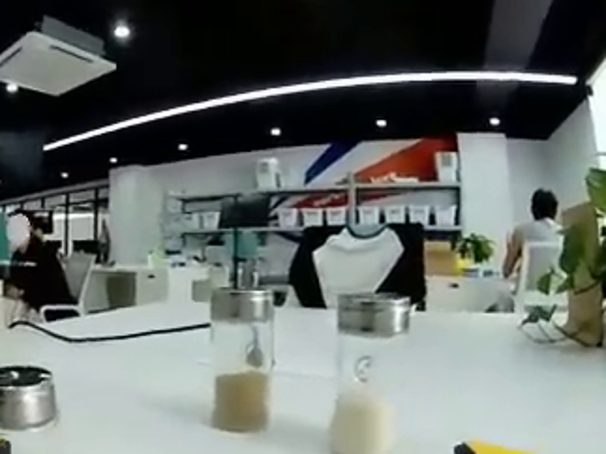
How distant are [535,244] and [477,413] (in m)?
2.151

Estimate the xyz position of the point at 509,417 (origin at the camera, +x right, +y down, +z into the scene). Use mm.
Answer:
(207, 172, 313)

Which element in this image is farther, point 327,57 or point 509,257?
point 327,57

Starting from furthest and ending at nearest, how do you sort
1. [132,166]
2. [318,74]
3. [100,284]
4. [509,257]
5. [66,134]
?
[132,166] → [66,134] → [318,74] → [100,284] → [509,257]

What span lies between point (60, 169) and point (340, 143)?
4164mm

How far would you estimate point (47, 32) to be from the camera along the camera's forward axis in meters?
2.228

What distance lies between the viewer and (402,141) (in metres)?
5.233

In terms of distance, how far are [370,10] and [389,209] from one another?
8.615ft

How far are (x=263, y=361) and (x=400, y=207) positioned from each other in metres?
4.863

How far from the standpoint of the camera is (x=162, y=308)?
1.011 m

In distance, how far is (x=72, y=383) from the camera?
377 millimetres

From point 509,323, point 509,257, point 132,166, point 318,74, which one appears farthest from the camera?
point 132,166

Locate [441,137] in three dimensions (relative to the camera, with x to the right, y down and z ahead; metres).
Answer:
(1.905, -1.222, 5.078)

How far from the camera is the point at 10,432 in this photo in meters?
0.130

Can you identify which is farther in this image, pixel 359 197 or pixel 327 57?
pixel 359 197

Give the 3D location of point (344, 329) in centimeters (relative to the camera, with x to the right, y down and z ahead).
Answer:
(3.0, 7.0, 26.9)

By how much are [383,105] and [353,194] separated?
4.111 ft

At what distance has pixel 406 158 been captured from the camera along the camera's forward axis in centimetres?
517.6

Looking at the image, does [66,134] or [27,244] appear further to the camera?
[66,134]

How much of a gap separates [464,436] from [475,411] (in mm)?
59

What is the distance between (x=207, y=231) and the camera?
5.458 meters

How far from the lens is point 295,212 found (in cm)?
542.3

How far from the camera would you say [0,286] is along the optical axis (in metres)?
1.739
